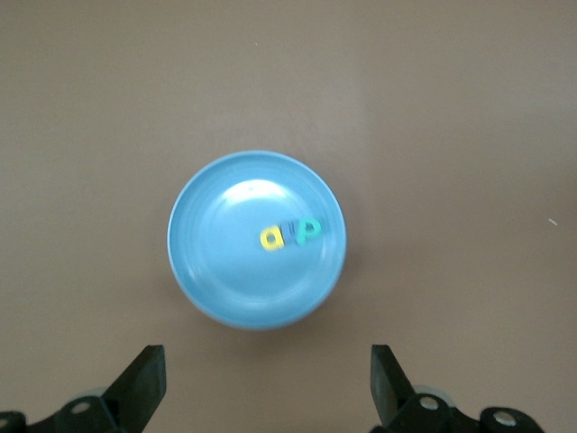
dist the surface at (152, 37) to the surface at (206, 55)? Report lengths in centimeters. 6.2
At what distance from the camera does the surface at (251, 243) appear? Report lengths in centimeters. 40.6
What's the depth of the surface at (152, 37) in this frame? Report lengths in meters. 0.391
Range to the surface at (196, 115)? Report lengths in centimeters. 39.9
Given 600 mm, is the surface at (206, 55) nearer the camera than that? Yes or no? yes
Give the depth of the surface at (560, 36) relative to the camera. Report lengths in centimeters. 41.7
